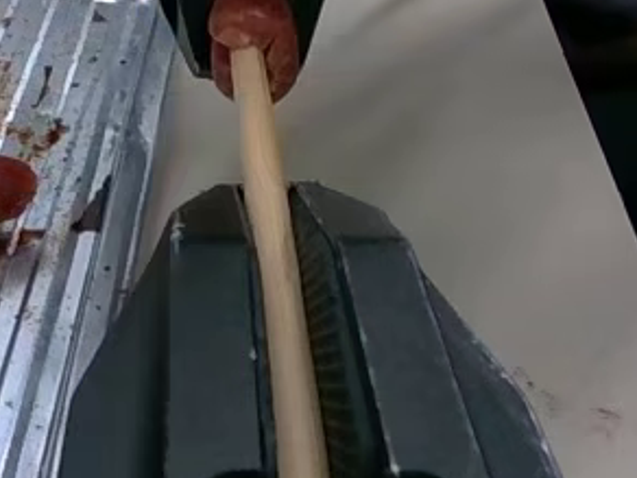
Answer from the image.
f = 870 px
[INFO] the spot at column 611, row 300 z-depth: 22.0 centimetres
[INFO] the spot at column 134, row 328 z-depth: 7.1 centimetres
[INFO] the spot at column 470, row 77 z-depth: 28.1 centimetres
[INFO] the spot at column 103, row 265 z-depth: 18.6 centimetres
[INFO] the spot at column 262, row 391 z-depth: 6.4 centimetres
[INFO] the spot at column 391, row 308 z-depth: 7.2 centimetres
